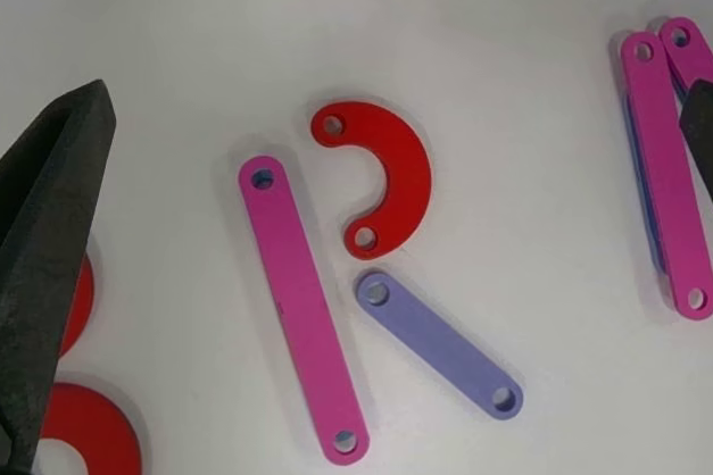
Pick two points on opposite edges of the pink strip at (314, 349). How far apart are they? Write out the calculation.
Actual span ≈ 13.2 cm
Endpoints: (254, 157), (351, 463)
Span in the image = √((351 - 254)² + (463 - 157)²) = 321 px
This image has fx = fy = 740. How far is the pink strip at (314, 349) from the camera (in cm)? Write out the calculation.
Distance from the camera = focal length · actual span / span in the image = 740 · 13.2 / 321 = 30.4 cm
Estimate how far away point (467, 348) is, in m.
0.315
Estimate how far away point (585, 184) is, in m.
0.333
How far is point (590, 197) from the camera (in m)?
0.332
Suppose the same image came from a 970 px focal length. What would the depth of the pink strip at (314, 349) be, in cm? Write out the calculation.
Distance from the camera = focal length · actual span / span in the image = 970 · 13.2 / 321 = 39.9 cm
